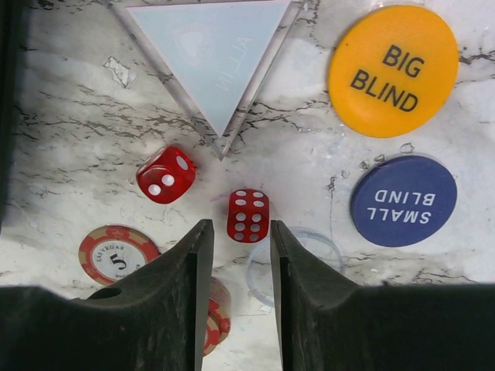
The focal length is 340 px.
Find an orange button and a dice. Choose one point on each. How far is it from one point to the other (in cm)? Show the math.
Orange button: pixel (394, 66), depth ~ 12.7 cm
Dice: pixel (166, 175), depth ~ 13.2 cm
Difference across the image ~ 9.5 cm
Depth difference = 13.2 - 12.7 = 0.5 cm
Straight-line distance = sqrt(difference across the image**2 + depth difference**2) = sqrt(9.5**2 + 0.5**2) = 9.5 cm
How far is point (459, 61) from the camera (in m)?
0.130
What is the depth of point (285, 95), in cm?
13.6
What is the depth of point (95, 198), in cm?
15.6
